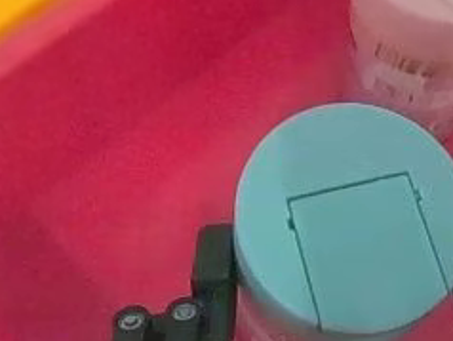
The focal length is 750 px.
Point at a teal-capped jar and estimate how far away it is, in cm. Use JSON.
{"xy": [351, 233], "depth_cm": 14.9}
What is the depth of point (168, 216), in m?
0.250
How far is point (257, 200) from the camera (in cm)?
15.1
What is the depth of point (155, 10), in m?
0.233
